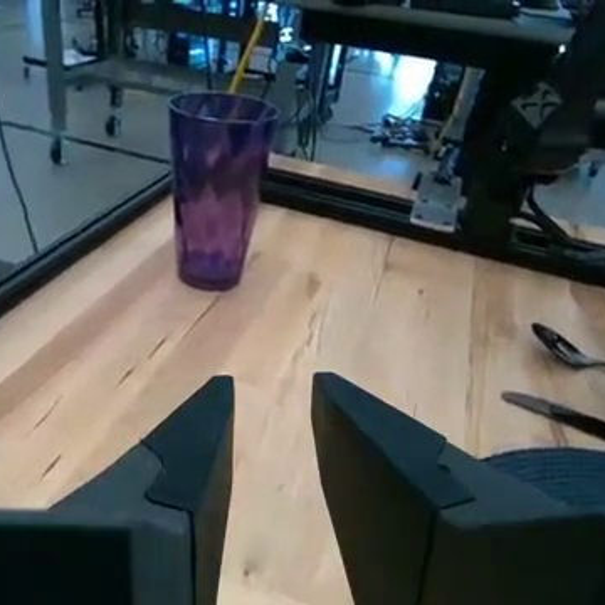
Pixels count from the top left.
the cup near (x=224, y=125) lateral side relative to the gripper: left
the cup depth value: 40.8 centimetres
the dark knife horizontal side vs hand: right
